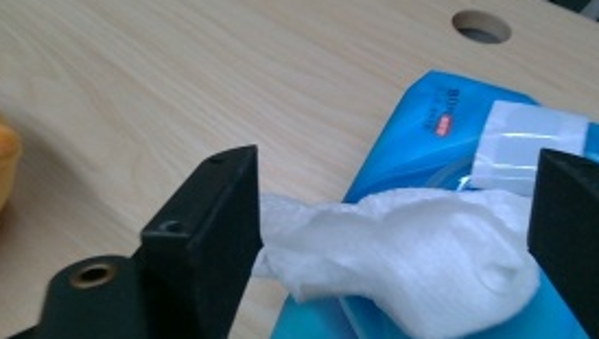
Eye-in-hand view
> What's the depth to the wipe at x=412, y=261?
137 millimeters
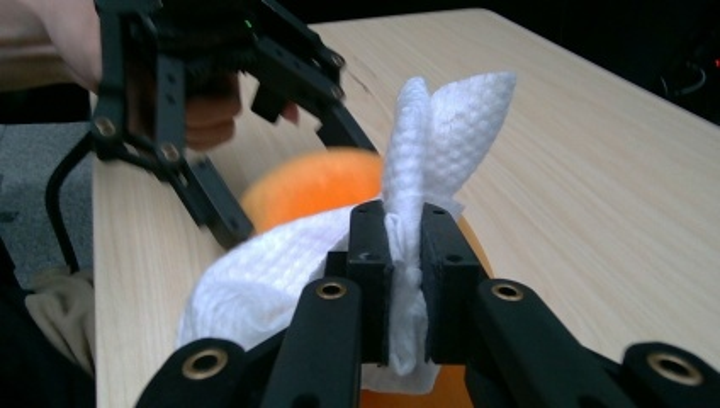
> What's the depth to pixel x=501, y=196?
298 millimeters
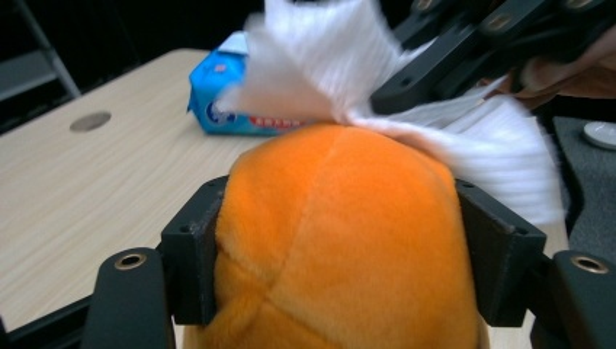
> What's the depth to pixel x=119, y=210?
280 millimeters
